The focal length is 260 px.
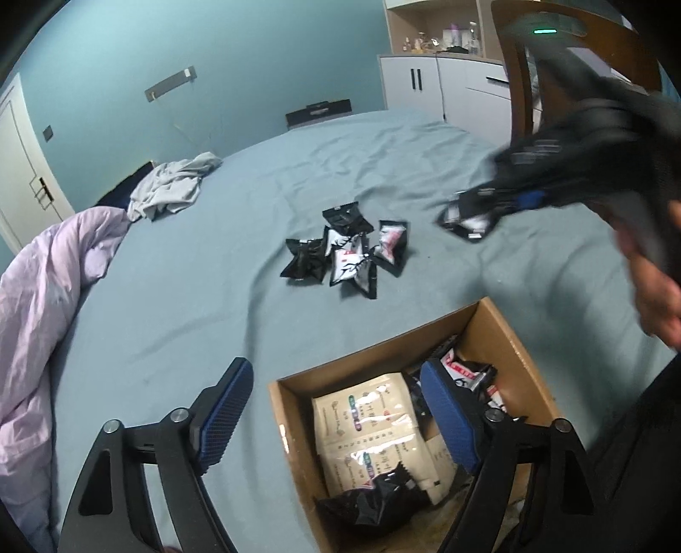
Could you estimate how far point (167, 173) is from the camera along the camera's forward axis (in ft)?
2.05

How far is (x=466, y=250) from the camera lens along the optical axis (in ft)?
1.02

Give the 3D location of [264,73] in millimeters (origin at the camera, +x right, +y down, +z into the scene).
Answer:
(-449, -1321, 1142)

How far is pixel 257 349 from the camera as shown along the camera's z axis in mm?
273

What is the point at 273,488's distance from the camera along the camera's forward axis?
0.18m

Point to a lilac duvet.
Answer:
(38, 306)

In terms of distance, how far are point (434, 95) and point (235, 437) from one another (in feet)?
5.47

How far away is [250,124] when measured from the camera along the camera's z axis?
4.437ft

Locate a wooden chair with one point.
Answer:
(624, 51)

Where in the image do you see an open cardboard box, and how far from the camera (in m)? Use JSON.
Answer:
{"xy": [293, 429], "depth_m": 0.153}

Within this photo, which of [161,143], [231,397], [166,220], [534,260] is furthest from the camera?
[161,143]

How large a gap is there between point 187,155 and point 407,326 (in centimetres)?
174.4

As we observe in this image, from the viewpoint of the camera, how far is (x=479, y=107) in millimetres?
904

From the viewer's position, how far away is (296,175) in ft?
1.74

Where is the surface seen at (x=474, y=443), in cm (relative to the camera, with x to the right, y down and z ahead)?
(4.1, 4.6, 6.1)

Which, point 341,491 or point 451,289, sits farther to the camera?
point 451,289

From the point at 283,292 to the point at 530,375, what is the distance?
0.904 ft

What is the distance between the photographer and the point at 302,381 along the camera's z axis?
0.595 feet

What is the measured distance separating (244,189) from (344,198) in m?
0.26

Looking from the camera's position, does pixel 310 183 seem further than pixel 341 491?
Yes
